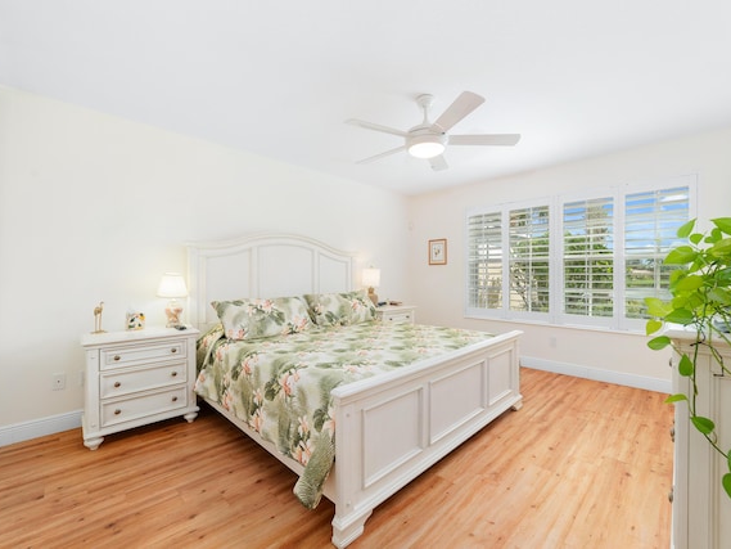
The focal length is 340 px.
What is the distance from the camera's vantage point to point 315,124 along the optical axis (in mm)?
2928

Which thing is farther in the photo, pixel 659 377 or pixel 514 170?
pixel 514 170

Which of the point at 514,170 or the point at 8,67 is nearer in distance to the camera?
the point at 8,67

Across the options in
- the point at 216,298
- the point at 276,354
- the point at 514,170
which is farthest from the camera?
the point at 514,170

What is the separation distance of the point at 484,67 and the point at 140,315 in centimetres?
315

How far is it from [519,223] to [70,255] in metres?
4.57

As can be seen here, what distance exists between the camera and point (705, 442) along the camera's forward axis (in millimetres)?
976

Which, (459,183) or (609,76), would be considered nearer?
(609,76)

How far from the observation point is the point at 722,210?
3009 millimetres

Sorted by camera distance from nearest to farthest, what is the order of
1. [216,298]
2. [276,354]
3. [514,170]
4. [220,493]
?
[220,493]
[276,354]
[216,298]
[514,170]

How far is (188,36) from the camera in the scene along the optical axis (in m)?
1.90

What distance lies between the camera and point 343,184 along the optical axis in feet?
14.9

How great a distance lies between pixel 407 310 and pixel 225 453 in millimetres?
2831

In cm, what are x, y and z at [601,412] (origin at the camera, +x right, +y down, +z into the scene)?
(204, 118, 290)

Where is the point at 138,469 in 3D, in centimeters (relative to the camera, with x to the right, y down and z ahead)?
(-141, 121, 214)

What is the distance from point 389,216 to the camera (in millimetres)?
5205

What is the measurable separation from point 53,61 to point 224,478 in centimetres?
277

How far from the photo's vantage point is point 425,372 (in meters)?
2.01

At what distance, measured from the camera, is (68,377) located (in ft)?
8.70

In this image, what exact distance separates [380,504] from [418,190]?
425 cm

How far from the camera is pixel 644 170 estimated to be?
11.2 ft

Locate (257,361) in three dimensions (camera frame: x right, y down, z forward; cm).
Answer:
(-71, 57, 225)

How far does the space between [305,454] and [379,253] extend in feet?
11.7
